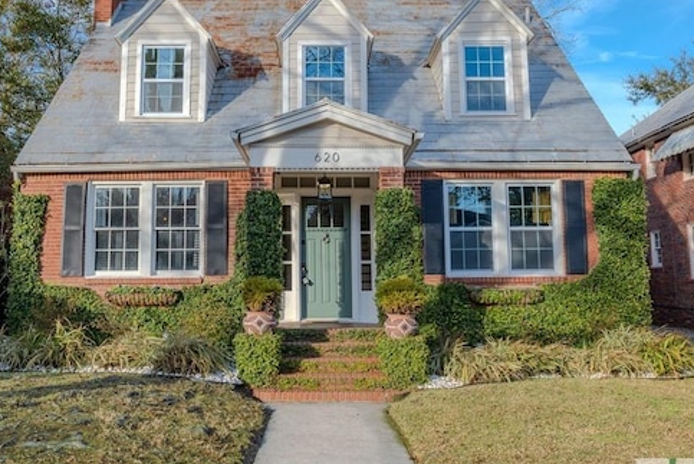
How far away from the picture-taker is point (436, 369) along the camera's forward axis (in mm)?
8996

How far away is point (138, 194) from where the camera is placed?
34.7 ft

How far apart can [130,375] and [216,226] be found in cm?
314

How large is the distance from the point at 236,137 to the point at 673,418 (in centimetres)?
654

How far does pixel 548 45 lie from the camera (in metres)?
12.7

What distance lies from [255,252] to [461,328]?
12.1 ft

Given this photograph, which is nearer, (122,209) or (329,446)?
(329,446)

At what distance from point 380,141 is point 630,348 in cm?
485

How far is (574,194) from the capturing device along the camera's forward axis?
10636 mm

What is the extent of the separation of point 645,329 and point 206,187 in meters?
7.65

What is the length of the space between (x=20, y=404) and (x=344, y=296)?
6.04 meters

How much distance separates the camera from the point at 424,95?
11.8 meters

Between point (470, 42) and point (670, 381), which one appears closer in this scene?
point (670, 381)

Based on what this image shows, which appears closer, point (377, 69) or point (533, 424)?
point (533, 424)

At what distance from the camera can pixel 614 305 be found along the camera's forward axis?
10.4 m

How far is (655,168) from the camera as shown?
58.1 ft

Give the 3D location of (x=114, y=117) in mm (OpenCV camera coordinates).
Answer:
(-4416, -2182, 11129)

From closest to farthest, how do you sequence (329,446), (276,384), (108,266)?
(329,446) < (276,384) < (108,266)

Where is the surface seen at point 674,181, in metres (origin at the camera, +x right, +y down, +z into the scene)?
(8.96, -1.39, 16.73)

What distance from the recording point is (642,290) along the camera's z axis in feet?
34.0

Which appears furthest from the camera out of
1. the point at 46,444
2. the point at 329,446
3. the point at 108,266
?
the point at 108,266

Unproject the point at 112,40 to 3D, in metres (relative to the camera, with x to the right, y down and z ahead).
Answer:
(-4.93, -4.02, 12.29)

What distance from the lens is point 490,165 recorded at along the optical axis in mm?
10554
